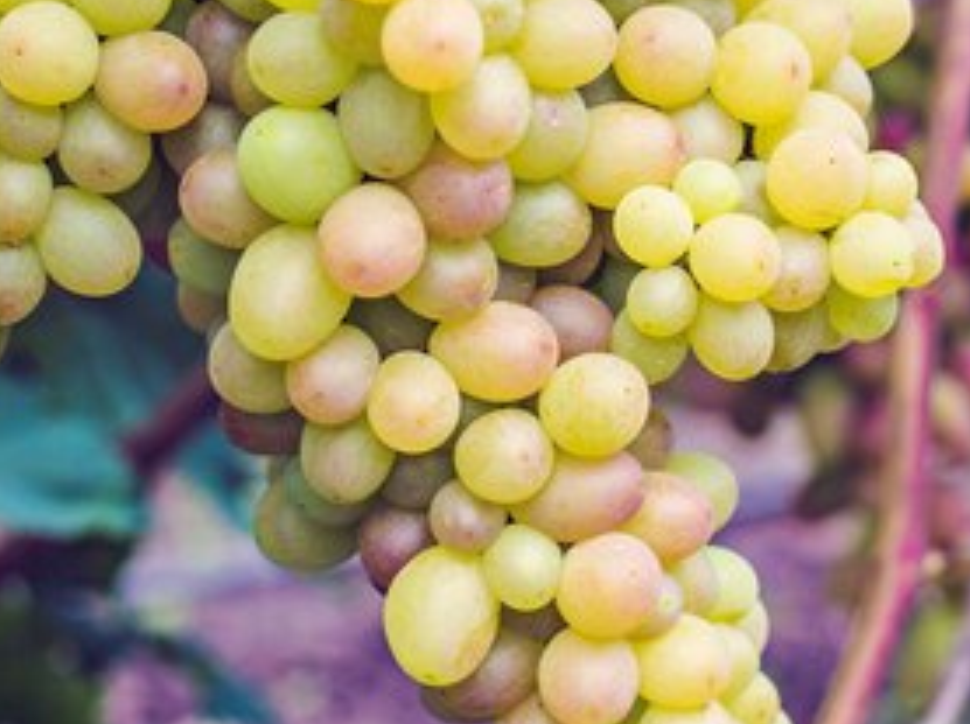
the pink-tinged grape @ (439, 617) aperture needed (millimeters) = 19
